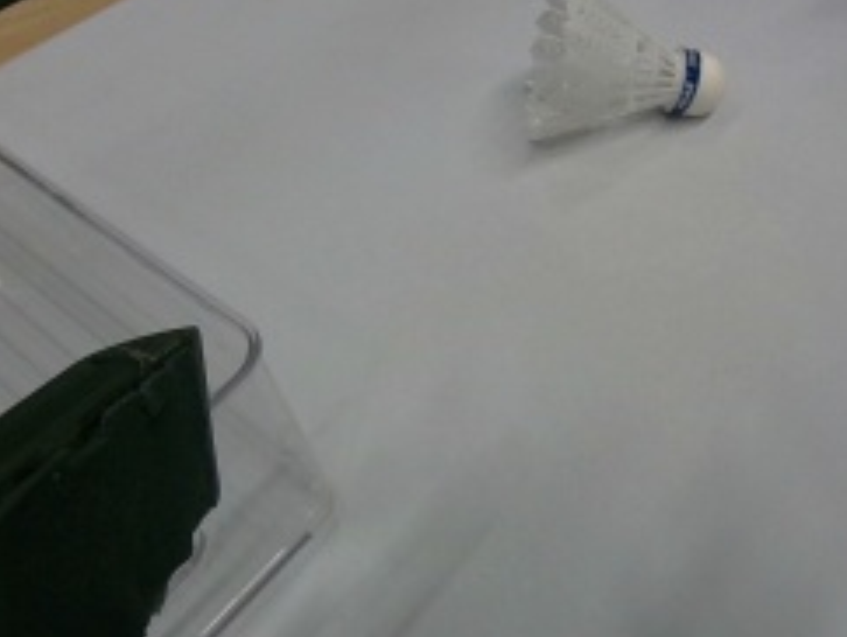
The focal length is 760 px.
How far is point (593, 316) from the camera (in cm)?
26.2
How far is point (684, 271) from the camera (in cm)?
27.2
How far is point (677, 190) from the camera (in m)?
0.297
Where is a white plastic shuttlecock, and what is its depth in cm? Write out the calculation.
Pixel: (610, 75)
Endpoints: (533, 57), (712, 57)
Size in pixels = 712 − 533 = 179 px
Real size ≈ 7.3 cm
Distance from the camera = focal length × real size ÷ size in pixels = 760 × 7.3 ÷ 179 = 31.0 cm
